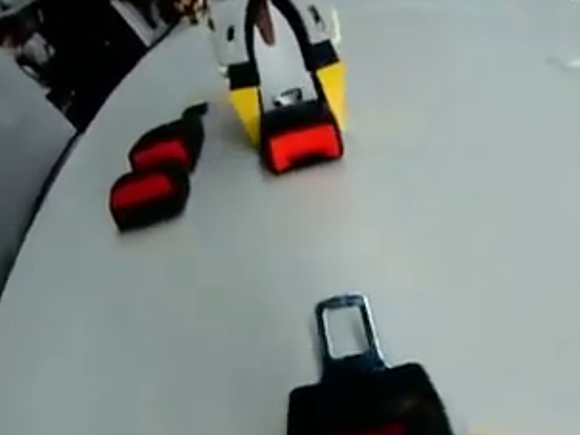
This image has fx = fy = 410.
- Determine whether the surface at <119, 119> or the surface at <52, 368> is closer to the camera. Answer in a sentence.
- The surface at <52, 368> sits closer.
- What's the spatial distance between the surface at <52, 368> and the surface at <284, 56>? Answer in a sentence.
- It comes to 469 mm.
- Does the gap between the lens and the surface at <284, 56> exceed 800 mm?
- No.
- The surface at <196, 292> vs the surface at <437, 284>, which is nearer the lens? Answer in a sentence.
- The surface at <437, 284> sits closer.
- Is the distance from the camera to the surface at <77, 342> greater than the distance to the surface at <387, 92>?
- No.
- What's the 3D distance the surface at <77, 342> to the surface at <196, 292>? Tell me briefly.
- Best guess: 75 mm.
